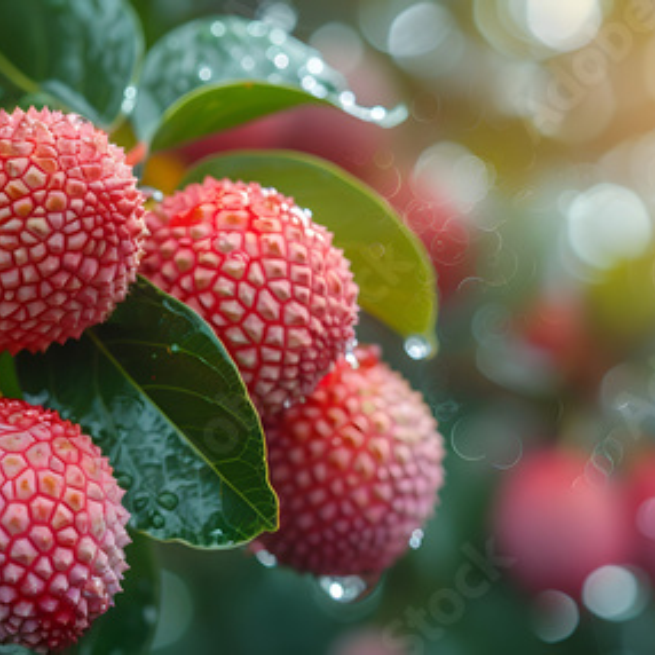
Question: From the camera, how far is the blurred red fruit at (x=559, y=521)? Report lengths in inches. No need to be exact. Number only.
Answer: 15

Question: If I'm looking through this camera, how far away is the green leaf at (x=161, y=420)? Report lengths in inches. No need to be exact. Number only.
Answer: 10

